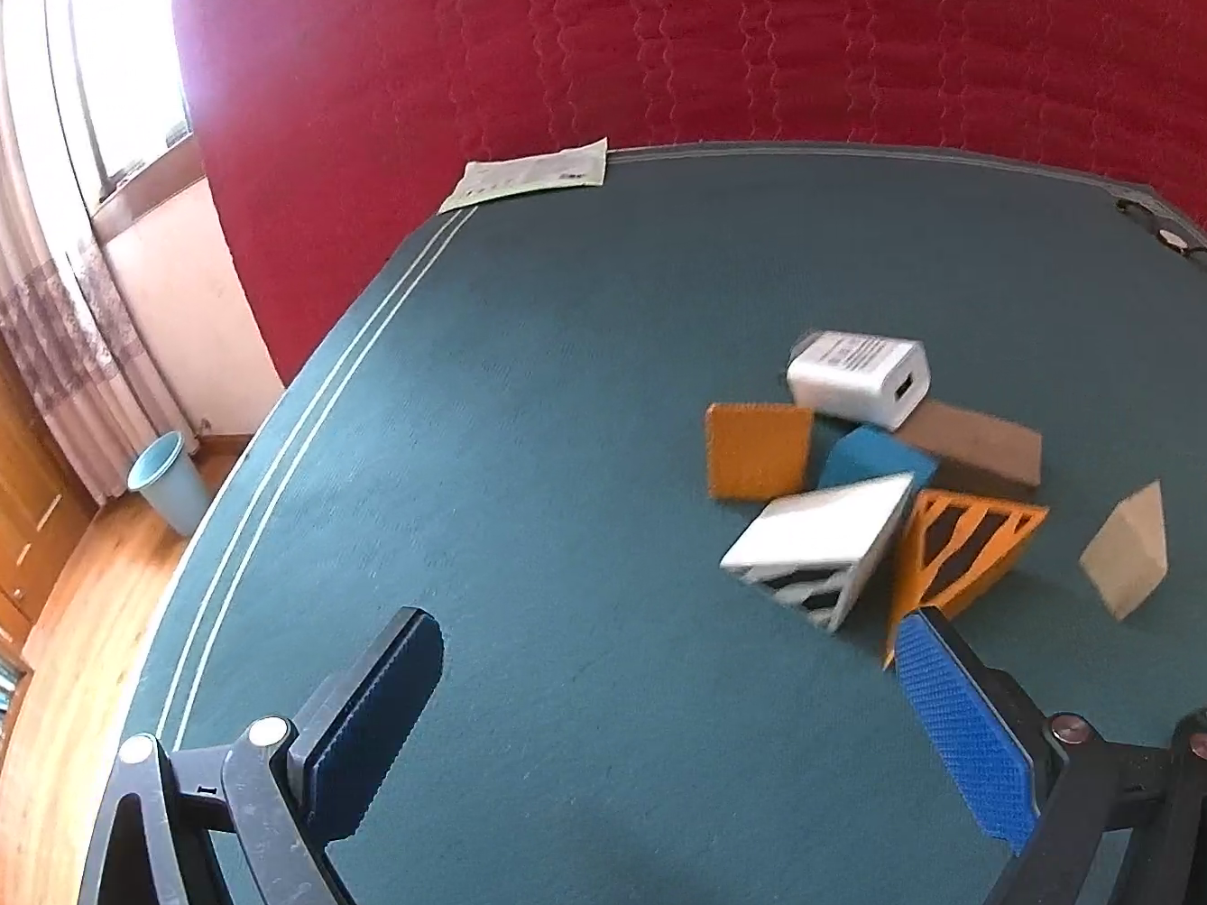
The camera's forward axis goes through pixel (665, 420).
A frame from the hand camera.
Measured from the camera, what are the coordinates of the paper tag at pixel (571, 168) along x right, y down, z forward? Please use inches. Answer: (-3.5, -9.7, 17.2)
